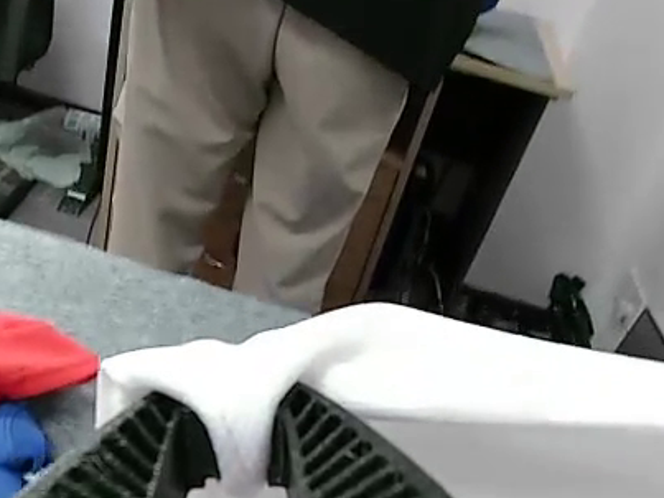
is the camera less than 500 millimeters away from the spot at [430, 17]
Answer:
no
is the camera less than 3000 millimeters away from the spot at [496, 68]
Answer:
yes
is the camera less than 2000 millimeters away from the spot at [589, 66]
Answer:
yes
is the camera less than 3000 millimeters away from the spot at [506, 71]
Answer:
yes
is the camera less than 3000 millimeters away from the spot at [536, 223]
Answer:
yes
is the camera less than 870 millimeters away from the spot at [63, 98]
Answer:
no
